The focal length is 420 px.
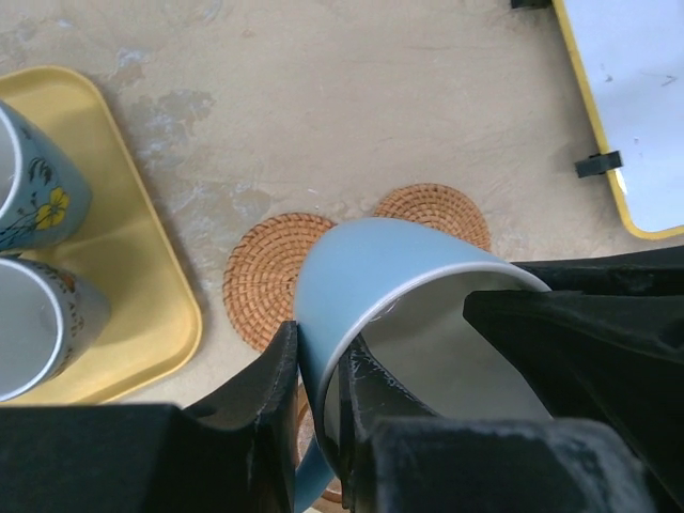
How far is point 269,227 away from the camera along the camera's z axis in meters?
0.299

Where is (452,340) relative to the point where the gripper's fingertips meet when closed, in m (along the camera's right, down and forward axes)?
(0.053, 0.009, 0.028)

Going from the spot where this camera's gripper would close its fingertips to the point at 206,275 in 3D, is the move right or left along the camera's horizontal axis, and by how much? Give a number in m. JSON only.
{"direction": "left", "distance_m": 0.092}

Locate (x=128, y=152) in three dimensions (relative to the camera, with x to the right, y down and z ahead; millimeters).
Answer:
(-154, -76, 290)

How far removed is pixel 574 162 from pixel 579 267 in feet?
0.910

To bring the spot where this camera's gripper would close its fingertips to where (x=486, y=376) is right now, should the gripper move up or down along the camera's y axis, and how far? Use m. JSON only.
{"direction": "down", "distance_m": 0.020}

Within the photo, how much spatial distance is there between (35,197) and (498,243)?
305 mm

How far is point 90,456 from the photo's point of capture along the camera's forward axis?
0.101ft

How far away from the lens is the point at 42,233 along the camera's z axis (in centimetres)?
21.7

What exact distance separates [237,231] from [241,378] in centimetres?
22.1

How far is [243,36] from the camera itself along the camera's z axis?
1.008 feet

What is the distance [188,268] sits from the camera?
0.294 meters

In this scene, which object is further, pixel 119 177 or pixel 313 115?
pixel 313 115

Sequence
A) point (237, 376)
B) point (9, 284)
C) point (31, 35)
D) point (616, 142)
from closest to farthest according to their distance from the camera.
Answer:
point (237, 376)
point (9, 284)
point (31, 35)
point (616, 142)

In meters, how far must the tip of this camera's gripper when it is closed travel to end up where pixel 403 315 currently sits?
0.049

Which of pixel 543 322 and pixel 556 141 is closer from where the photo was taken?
pixel 543 322

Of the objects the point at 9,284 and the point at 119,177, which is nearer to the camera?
the point at 9,284

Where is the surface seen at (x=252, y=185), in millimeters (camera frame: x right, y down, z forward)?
(-69, -55, 304)

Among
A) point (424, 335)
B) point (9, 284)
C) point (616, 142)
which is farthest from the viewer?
point (616, 142)

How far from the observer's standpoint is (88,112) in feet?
0.929

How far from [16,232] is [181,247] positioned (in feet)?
0.347

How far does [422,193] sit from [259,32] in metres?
0.173

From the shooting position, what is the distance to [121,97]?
291 millimetres

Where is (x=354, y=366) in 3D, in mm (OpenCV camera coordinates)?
(2, 25, 99)

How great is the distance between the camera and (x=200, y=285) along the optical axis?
0.295 m

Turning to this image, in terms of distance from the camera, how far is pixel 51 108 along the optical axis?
279 millimetres

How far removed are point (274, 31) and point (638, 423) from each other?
325 millimetres
